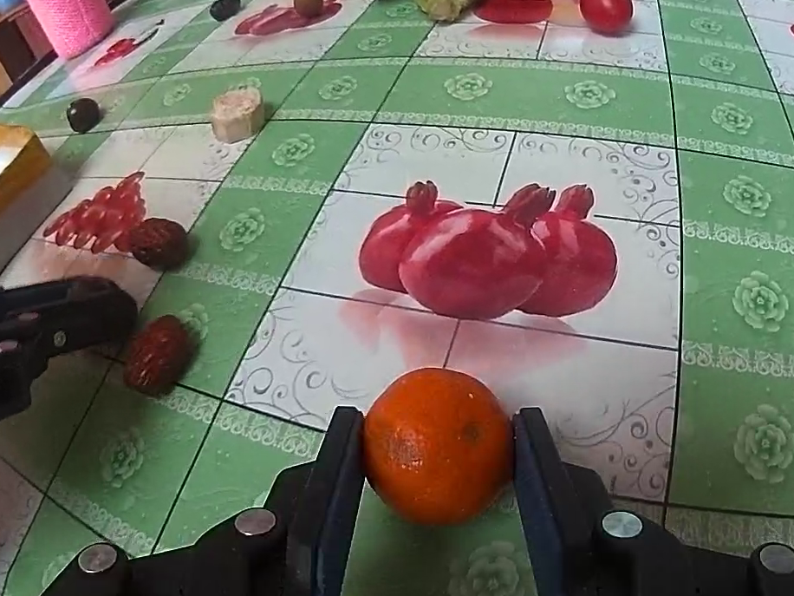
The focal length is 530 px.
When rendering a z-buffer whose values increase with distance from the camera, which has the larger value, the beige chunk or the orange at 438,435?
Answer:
the beige chunk
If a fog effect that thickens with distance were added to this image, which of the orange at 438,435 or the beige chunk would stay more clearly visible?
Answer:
the orange
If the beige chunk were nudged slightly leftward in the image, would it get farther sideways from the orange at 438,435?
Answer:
yes
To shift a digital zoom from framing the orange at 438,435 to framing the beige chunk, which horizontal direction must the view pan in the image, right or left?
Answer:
left
